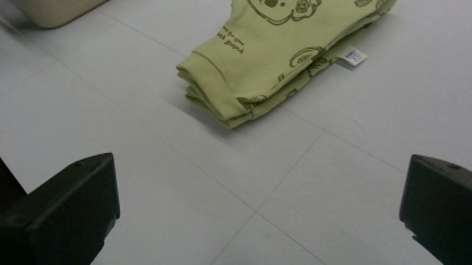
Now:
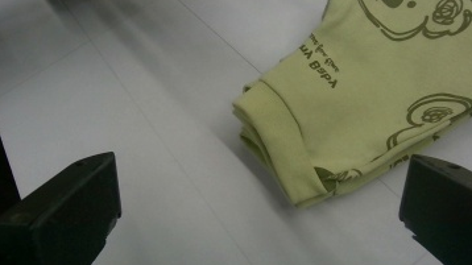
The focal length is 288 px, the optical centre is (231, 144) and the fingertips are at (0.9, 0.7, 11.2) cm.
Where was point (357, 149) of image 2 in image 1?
[262, 85]
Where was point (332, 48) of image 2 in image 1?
[238, 32]
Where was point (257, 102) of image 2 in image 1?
[192, 62]
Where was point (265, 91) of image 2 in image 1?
[198, 57]
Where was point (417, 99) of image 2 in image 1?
[294, 54]
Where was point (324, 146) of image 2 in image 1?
[241, 86]
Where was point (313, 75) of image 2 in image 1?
[227, 48]
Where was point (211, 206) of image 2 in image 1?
[172, 145]
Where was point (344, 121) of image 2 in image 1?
[252, 72]
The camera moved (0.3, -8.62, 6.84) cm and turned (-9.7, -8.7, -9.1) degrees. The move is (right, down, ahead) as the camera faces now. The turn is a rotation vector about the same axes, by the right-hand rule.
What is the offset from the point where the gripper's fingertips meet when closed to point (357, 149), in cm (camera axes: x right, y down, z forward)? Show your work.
Same point in image 1: (262, 85)
Lens distortion: small
With the camera's turn undone = (262, 85) rotated by (9.7, 8.7, 9.1) degrees = (324, 39)
Shift in y = 39 − 149 = -110 px
Pixels from centre = 39 − 144 = -105 px
Depth = (focal length × move down − pixels from centre × move ahead) ÷ shift = (288 × (-8.62) − (-105) × 6.84) ÷ (-110) = (-2482.56 − (-718.2)) ÷ (-110) = -1764.36 ÷ (-110) = 16.0 cm
Right of the camera = (x − centre x) × depth ÷ focal length = (357 − 231) × 16.0 ÷ 288 = 7.0 cm
Down from the camera = (y − centre y) × depth ÷ focal length = (149 − 144) × 16.0 ÷ 288 = 0.3 cm
Offset = (right, down, depth) − fingertips = (7.0, 0.3, 16.0) − (0.9, 0.7, 11.2) = (6.1, -0.4, 4.8) cm
Is that point where the fingertips would close? no
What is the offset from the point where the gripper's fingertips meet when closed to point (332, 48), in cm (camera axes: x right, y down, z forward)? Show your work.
Same point in image 1: (238, 32)
Lens distortion: small
With the camera's turn undone = (238, 32) rotated by (9.7, 8.7, 9.1) degrees = (309, -25)
Shift in y = -25 − 48 = -73 px
Pixels from centre = -25 − 144 = -169 px
Depth = (focal length × move down − pixels from centre × move ahead) ÷ shift = (288 × (-8.62) − (-169) × 6.84) ÷ (-73) = (-2482.56 − (-1155.96)) ÷ (-73) = -1326.6 ÷ (-73) = 18.2 cm
Right of the camera = (x − centre x) × depth ÷ focal length = (332 − 231) × 18.2 ÷ 288 = 6.4 cm
Down from the camera = (y − centre y) × depth ÷ focal length = (48 − 144) × 18.2 ÷ 288 = -6.1 cm
Offset = (right, down, depth) − fingertips = (6.4, -6.1, 18.2) − (0.9, 0.7, 11.2) = (5.5, -6.8, 7.0) cm
Is that point where the fingertips would close? no
